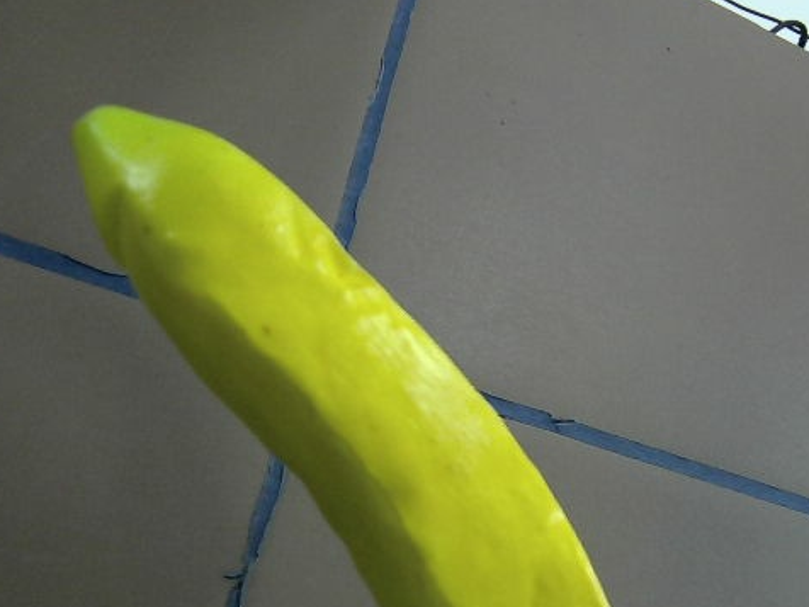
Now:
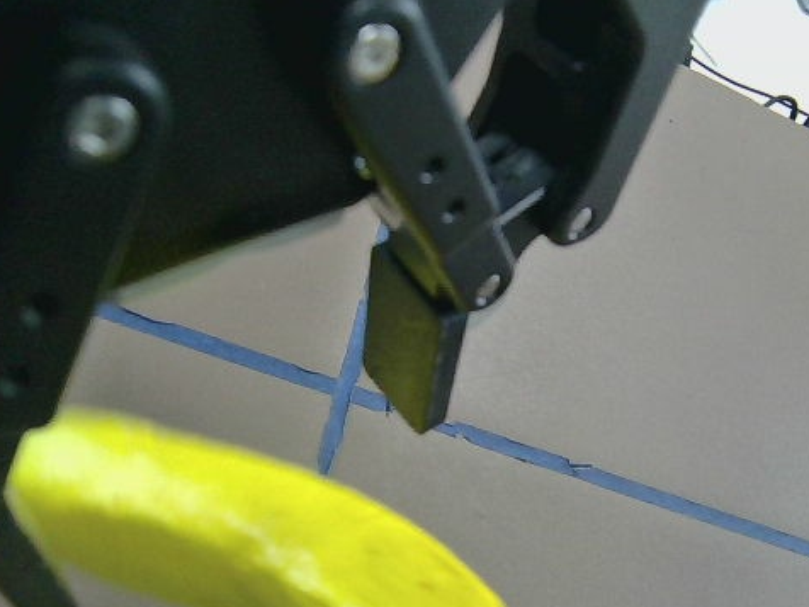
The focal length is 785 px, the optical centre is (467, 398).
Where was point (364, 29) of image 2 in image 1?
moved
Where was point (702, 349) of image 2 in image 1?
[696, 296]
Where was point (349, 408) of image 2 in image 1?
hidden
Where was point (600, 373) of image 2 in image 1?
[587, 322]
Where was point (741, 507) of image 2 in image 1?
[733, 462]
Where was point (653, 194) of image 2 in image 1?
[648, 129]
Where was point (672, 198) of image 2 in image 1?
[668, 133]
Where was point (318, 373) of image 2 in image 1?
hidden
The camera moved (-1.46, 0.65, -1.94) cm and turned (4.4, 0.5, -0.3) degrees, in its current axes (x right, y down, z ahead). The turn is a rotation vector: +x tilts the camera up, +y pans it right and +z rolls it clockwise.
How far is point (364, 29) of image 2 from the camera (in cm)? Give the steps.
Same point in image 1: it moved, so can't triangulate
Estimated depth ~ 7.9 cm
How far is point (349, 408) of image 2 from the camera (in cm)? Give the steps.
Same point in image 1: hidden, so can't triangulate
Estimated depth ~ 38.0 cm
